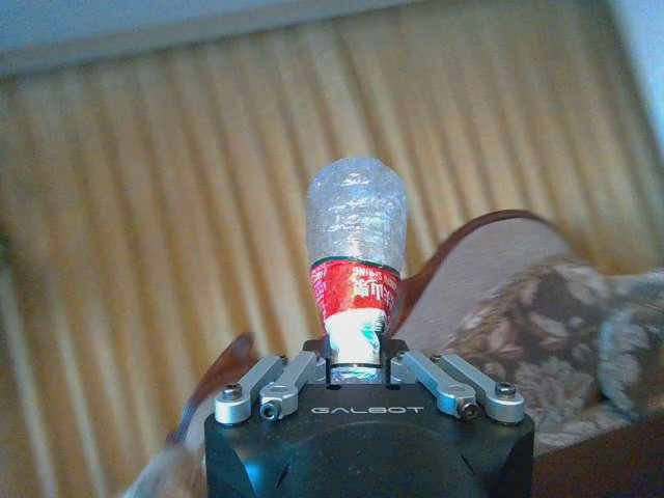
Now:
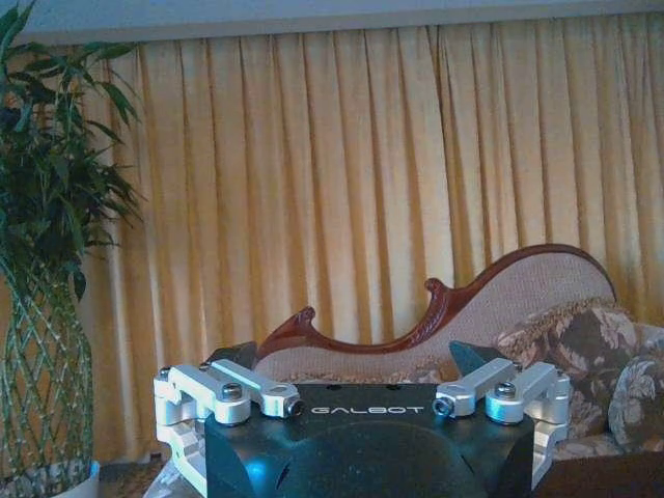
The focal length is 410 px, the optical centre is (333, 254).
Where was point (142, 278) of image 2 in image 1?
[51, 341]
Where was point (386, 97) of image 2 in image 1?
[298, 95]
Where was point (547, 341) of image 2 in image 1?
[516, 313]
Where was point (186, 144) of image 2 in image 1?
[82, 180]
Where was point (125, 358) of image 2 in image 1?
[41, 443]
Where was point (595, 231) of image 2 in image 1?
[538, 198]
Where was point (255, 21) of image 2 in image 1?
[137, 32]
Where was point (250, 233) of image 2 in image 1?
[173, 266]
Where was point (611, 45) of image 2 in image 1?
[511, 15]
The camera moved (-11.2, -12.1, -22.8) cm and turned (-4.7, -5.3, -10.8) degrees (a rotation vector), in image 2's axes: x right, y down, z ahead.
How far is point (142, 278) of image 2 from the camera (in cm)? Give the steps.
In image 1: (51, 341)
Lens distortion: small
Corrected for the turn = (51, 341) rotated by (4.7, 5.3, 10.8) degrees = (98, 256)
Shift in x = 98 − 142 = -44 px
Pixels from centre = 98 − 333 = -235 px
Depth = (focal length × move right − pixels from centre × move ahead) / shift = (410 × (-11.2) − (-235) × (-22.8)) / (-44) = (-4592 − 5358) / (-44) = -9950 / (-44) = 226.1 cm
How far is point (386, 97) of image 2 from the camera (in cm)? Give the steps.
In image 1: (298, 95)
Lens distortion: small
Corrected for the turn = (298, 95) rotated by (4.7, 5.3, 10.8) degrees = (370, 55)
Shift in y = 55 − 97 = -42 px
Pixels from centre = 55 − 254 = -199 px
Depth = (focal length × move down − pixels from centre × move ahead) / shift = (410 × (-12.1) − (-199) × (-22.8)) / (-42) = (-4961 − 4537.2) / (-42) = -9498.2 / (-42) = 226.1 cm
